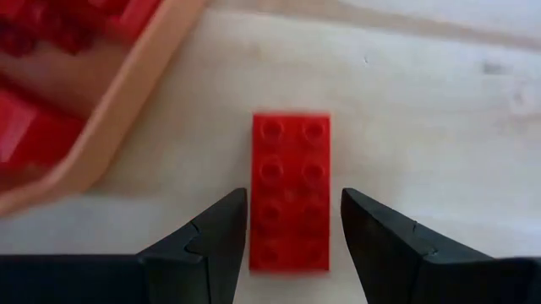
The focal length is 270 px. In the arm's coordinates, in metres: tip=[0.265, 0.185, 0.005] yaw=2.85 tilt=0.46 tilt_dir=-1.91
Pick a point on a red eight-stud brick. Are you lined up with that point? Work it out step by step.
Red eight-stud brick: at (291, 194)
Spot straight below the gripper: (296, 201)
Offset right in the image ≈ -0.003 m
Offset up in the image ≈ 0.003 m
Image right, in the arm's axes = (cos(yaw), sin(yaw)) = (cos(2.85), sin(2.85)) = (-0.958, 0.287)
Image up, in the arm's axes = (-sin(yaw), cos(yaw)) = (-0.287, -0.958)
Move = offset right · image right + offset up · image up = -0.003 · (-0.958, 0.287) + 0.003 · (-0.287, -0.958) = (0.002, -0.004) m
Goal = tip + move = (0.265, 0.185) + (0.002, -0.004) = (0.267, 0.181) m
Distance to move = √(0.002² + (-0.004)²) = 0.004 m
Lined up (within 0.02 m)? 0.004 < 0.02, so yes
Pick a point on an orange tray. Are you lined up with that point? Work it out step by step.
Orange tray: at (127, 110)
Spot straight below the gripper: (296, 201)
Offset right in the image ≈ -0.068 m
Offset up in the image ≈ 0.037 m
Image right, in the arm's axes = (cos(yaw), sin(yaw)) = (cos(2.85), sin(2.85)) = (-0.958, 0.287)
Image up, in the arm's axes = (-sin(yaw), cos(yaw)) = (-0.287, -0.958)
Move = offset right · image right + offset up · image up = -0.068 · (-0.958, 0.287) + 0.037 · (-0.287, -0.958) = (0.055, -0.055) m
Goal = tip + move = (0.265, 0.185) + (0.055, -0.055) = (0.320, 0.130) m
Distance to move = √(0.055² + (-0.055)²) = 0.078 m
Lined up (within 0.02 m)? 0.078 ≥ 0.02, so no
